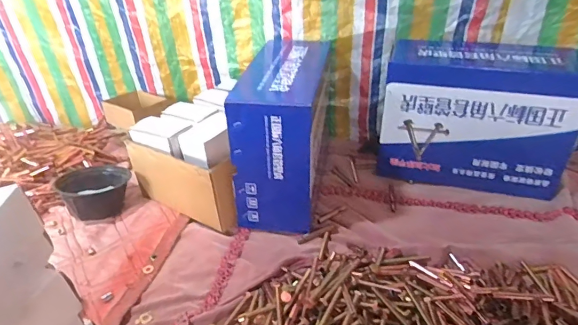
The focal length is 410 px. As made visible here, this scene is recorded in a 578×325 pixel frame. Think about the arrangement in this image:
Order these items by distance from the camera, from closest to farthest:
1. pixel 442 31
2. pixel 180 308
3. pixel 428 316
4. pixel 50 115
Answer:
pixel 428 316, pixel 180 308, pixel 442 31, pixel 50 115

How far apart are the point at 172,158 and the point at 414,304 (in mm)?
549

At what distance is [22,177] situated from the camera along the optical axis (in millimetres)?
1032

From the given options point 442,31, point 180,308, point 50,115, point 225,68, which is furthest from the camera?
point 50,115

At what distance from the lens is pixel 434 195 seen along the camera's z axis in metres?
0.964

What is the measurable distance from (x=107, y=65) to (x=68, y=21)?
0.157 m

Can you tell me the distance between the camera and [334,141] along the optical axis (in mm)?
1193

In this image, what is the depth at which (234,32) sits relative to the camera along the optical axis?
1101mm

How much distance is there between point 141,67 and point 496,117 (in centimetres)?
94.7

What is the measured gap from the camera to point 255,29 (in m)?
1.081

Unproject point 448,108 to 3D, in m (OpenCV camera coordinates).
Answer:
(0.347, -0.118, 0.917)

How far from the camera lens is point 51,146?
3.632 feet

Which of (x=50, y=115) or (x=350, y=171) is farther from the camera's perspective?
(x=50, y=115)

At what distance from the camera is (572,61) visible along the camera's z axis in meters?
0.892

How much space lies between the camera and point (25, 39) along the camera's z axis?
4.128 ft

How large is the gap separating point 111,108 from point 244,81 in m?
0.380

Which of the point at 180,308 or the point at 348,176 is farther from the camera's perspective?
the point at 348,176

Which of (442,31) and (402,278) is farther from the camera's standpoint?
(442,31)

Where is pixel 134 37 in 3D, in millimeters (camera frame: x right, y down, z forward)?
(-434, -351, 1157)

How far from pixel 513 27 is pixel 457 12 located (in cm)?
13.2

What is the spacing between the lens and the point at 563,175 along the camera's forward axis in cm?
100.5

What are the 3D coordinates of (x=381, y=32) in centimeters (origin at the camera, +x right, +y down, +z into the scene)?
(23.0, -32.1, 103.9)

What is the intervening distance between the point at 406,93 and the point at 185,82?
0.639 metres
